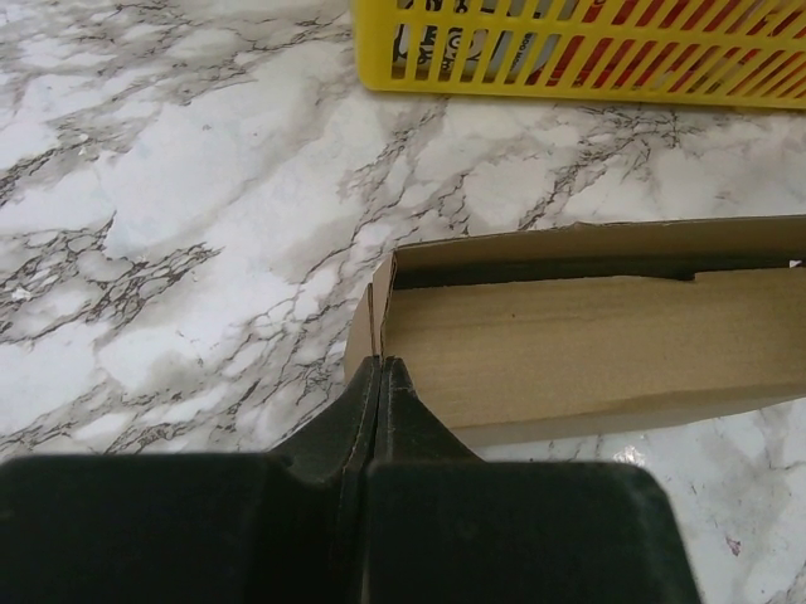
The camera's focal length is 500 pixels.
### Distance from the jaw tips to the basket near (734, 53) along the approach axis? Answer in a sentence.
The basket near (734, 53) is 23.6 centimeters ahead.

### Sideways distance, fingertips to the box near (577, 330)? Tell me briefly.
Roughly 6.5 centimeters to the right.

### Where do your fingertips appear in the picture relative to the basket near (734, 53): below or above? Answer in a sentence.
The fingertips appear below the basket near (734, 53) in the picture.

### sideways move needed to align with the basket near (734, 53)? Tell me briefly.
21.1 centimeters to the right, roughly.

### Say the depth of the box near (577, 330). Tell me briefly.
Roughly 16.8 centimeters.

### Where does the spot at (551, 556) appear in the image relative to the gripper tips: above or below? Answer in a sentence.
In the image, the spot at (551, 556) is below the gripper tips.

